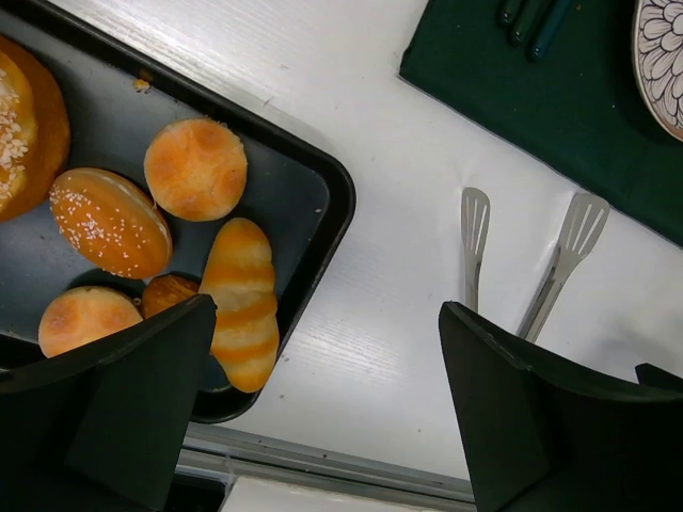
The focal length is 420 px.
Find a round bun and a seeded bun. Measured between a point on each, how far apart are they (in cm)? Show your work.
Round bun: pixel (195, 169), depth ~ 26.6 cm
Seeded bun: pixel (110, 221), depth ~ 25.5 cm
Difference across the image ~ 6.0 cm
Depth difference = 26.6 - 25.5 = 1.1 cm
Straight-line distance = sqrt(difference across the image**2 + depth difference**2) = sqrt(6.0**2 + 1.1**2) = 6.1 cm
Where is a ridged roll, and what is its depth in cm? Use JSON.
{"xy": [243, 302], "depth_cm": 29.4}
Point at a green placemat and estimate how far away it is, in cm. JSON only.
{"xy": [534, 96], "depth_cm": 34.0}
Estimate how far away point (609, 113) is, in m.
0.364
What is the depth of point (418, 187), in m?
0.349
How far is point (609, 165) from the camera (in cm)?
38.1
